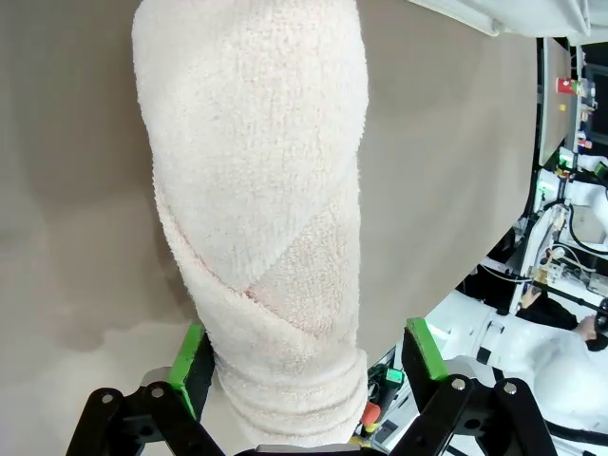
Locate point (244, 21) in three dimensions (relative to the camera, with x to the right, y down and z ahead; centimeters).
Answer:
(-1.5, -5.4, 7.5)

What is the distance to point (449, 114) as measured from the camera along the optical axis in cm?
28.5

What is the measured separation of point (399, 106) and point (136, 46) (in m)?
0.190

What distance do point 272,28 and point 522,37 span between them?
58.3 cm

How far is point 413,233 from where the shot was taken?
29.1cm

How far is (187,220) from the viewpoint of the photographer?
0.337 feet

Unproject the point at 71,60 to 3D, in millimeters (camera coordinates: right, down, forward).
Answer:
(-86, -64, 95)

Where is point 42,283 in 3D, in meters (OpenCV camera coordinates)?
(-0.105, 0.020, 0.109)

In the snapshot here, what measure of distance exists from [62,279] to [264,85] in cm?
11.0

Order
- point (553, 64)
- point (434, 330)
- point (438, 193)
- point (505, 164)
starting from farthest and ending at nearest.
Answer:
1. point (553, 64)
2. point (434, 330)
3. point (505, 164)
4. point (438, 193)

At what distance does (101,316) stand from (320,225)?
10.6 cm

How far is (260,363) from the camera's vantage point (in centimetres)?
12.4

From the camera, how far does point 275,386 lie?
13.1 centimetres

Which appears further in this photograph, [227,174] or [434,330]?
[434,330]

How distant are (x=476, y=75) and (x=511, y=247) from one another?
1.567m

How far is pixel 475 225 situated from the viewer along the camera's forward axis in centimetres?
40.3

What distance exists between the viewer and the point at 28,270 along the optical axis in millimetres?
104

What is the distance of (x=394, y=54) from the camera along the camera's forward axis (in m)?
0.212

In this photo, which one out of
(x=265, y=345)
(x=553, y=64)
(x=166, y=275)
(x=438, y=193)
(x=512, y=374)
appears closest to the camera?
(x=265, y=345)

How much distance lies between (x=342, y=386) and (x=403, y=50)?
0.221 meters

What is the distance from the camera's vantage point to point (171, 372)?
10.3 cm

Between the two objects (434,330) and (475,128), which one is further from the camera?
(434,330)

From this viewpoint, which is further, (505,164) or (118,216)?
(505,164)
